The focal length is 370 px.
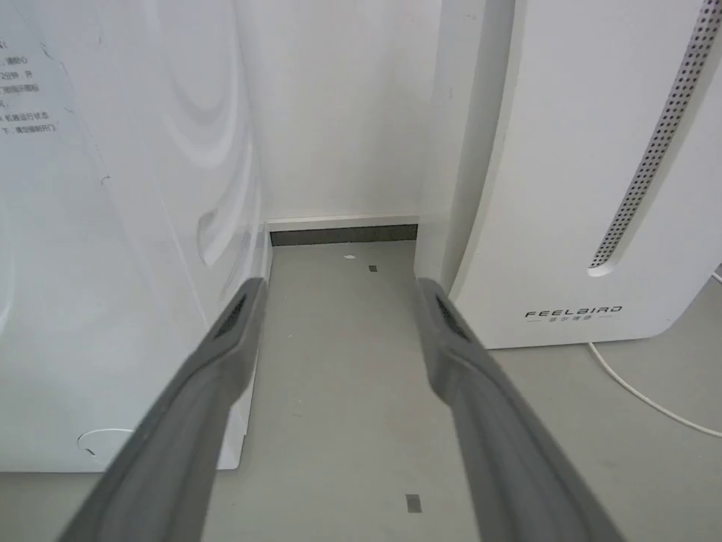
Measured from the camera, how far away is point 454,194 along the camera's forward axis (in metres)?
0.476

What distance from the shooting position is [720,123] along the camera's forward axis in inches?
15.09

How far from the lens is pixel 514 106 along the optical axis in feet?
1.168

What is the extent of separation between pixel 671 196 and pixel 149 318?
1.831 ft

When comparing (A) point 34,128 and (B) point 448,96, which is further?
(B) point 448,96

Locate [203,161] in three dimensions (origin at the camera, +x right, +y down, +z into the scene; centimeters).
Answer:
(-16.6, -11.6, 37.8)

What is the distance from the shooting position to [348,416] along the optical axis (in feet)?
1.784

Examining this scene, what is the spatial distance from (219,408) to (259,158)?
733mm

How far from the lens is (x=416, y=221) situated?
841 mm

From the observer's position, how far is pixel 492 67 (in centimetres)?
37.8

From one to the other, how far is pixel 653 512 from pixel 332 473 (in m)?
0.389

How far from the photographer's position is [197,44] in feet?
1.220

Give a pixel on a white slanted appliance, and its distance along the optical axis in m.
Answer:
(568, 189), 0.418 m

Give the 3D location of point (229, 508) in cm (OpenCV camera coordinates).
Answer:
(-16.1, 29.3, 44.2)

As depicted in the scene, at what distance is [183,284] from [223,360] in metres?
0.256

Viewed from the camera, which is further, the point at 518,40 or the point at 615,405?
the point at 615,405

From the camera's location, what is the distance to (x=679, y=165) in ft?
1.351

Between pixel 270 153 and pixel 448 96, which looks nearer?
pixel 448 96
